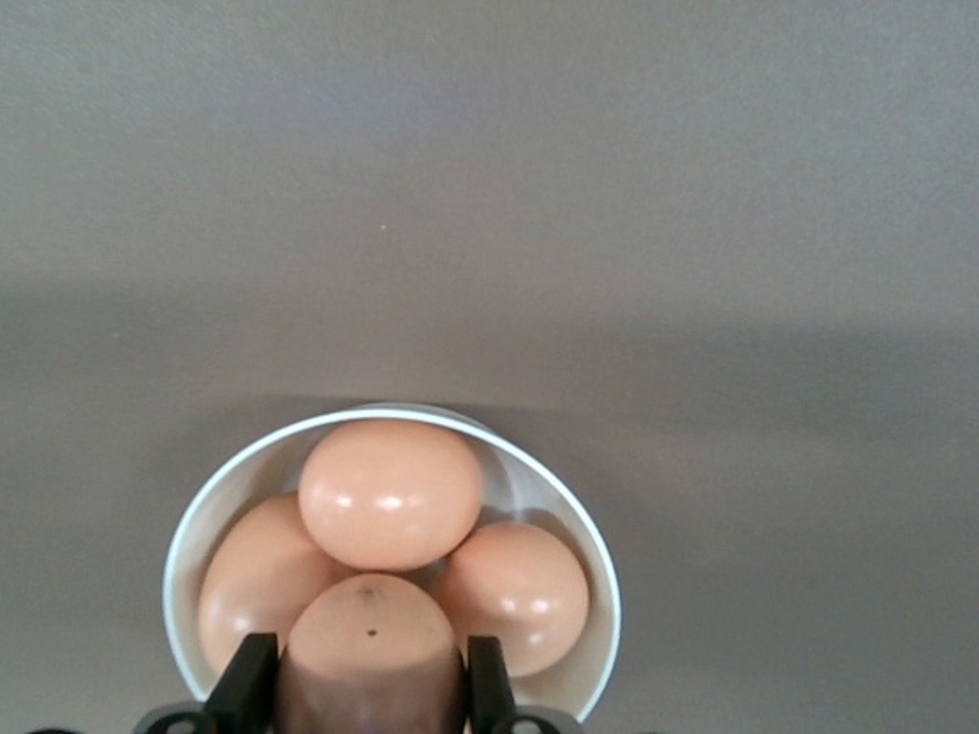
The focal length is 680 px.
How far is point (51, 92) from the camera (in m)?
0.182
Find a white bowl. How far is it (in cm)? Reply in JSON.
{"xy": [523, 491], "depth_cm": 18.8}
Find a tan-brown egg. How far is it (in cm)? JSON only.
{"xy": [511, 585], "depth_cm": 17.3}
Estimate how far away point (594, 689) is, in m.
0.182
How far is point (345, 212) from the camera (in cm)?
18.8
